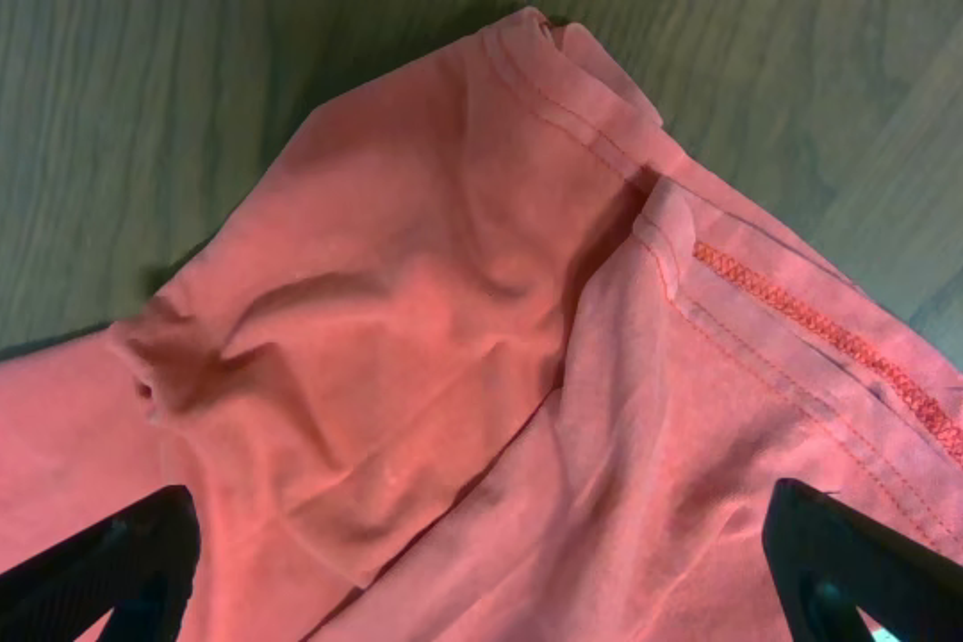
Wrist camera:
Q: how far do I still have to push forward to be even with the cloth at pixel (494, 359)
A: 0.11 metres
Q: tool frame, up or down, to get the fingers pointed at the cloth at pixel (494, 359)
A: down
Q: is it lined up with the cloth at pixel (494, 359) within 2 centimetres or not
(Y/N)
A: N
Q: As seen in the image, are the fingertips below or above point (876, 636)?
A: above
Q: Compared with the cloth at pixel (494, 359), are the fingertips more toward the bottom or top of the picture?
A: bottom
